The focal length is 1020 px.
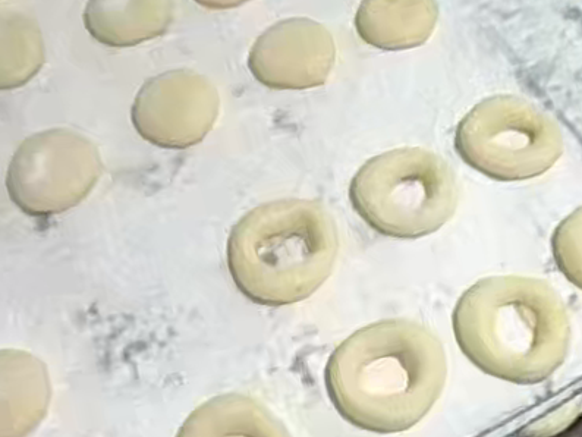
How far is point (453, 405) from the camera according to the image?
0.64 meters

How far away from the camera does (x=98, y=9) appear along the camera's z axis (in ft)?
2.85

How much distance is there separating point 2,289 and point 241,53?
0.25 meters

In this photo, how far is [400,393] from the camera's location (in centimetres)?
65.0

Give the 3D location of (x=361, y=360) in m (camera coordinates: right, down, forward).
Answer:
(0.047, 0.093, 0.669)

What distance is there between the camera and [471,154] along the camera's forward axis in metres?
0.75

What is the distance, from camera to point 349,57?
2.678 ft

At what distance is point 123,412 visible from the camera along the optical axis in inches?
26.65

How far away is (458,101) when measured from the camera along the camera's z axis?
0.78 meters

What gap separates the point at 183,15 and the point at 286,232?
0.23m

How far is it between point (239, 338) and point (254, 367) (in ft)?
0.08

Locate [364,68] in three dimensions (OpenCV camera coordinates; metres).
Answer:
(0.060, -0.117, 0.809)

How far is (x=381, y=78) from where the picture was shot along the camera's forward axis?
0.80 meters

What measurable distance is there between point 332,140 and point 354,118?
0.085 ft

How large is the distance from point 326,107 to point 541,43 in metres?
0.21

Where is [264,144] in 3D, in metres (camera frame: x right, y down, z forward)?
(-0.016, -0.054, 0.780)

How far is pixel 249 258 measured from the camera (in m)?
0.73

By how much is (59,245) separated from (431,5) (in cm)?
34.5
